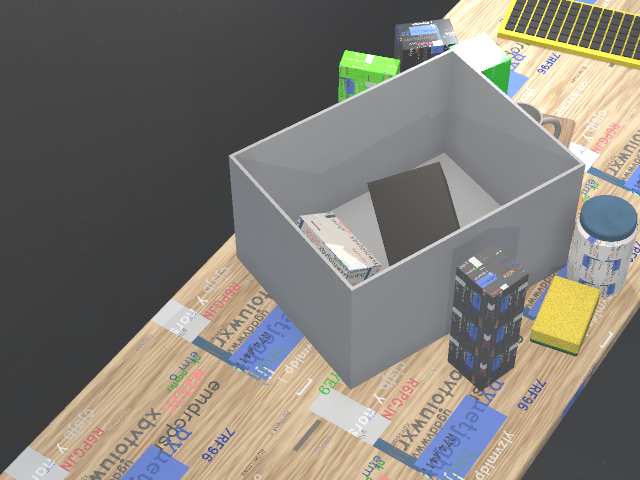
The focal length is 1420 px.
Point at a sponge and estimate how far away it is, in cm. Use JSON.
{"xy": [565, 315], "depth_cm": 205.1}
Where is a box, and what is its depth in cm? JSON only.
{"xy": [486, 316], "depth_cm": 188.2}
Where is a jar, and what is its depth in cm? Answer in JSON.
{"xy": [603, 244], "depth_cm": 202.0}
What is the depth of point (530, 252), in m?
2.06
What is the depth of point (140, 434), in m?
1.96
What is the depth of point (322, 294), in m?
1.93
